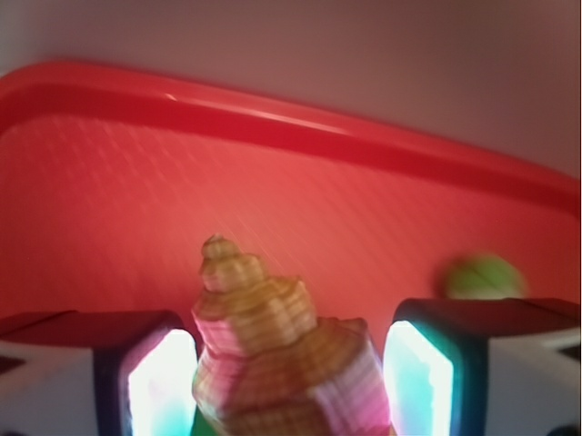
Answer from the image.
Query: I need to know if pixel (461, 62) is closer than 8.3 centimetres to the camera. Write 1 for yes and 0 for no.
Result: 0
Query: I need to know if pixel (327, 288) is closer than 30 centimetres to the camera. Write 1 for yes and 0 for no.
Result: 1
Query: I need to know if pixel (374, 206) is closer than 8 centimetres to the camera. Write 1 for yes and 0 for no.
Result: 0
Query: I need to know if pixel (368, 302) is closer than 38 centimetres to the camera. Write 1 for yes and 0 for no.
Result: 1
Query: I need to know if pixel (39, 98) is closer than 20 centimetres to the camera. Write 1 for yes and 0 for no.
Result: 1
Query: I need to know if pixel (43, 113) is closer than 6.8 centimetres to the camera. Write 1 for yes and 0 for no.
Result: 0
